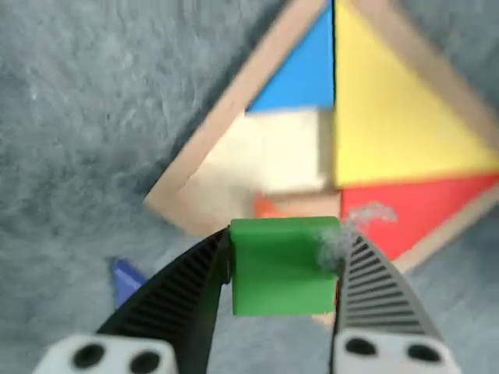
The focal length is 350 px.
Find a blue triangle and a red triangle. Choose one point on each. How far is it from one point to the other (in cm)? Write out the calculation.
Blue triangle: pixel (302, 83), depth ≈ 13.2 cm
Red triangle: pixel (423, 206), depth ≈ 15.4 cm
Offset in the image plane ≈ 7.3 cm
Depth offset = 15.4 − 13.2 = 2.2 cm
Distance = √(offset in the image plane² + depth offset²) = √(7.3² + 2.2²) = 7.6 cm
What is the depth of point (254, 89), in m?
0.135
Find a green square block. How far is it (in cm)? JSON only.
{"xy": [279, 278], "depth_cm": 12.5}
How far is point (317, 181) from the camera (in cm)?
15.8
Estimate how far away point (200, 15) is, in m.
0.131
